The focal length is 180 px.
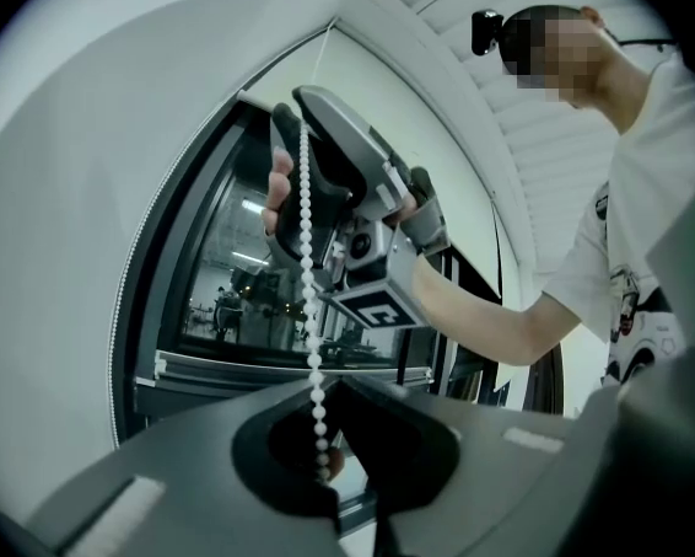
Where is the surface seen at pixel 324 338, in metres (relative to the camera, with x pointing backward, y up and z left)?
(-0.387, -0.131, 0.049)

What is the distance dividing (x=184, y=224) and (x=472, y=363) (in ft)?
5.97

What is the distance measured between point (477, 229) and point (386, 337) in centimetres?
81.2

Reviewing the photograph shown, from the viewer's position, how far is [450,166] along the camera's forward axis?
2.539 ft

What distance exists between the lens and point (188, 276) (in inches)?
9.53

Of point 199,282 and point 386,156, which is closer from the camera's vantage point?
point 386,156

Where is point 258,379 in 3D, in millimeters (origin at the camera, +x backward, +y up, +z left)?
(-273, -173, 152)

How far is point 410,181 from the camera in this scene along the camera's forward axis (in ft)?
0.50

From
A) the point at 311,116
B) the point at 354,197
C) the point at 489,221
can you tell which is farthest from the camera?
the point at 489,221

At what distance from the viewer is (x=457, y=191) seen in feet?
2.50

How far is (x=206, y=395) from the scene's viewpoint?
216 millimetres

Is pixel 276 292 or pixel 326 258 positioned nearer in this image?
pixel 326 258

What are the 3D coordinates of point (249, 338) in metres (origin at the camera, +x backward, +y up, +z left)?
(-0.291, -0.105, 0.171)

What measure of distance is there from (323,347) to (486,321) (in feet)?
1.01

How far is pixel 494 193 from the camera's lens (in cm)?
126.2

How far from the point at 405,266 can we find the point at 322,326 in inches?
12.11

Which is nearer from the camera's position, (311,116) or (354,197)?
(311,116)

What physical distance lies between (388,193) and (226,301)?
29.6 centimetres

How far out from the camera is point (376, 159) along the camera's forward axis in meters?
0.11

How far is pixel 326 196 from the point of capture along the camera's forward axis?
0.14 m

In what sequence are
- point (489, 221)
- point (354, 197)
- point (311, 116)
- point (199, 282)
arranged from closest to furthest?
point (311, 116) < point (354, 197) < point (199, 282) < point (489, 221)

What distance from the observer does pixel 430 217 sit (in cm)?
12.4

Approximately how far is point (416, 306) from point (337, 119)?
130 mm
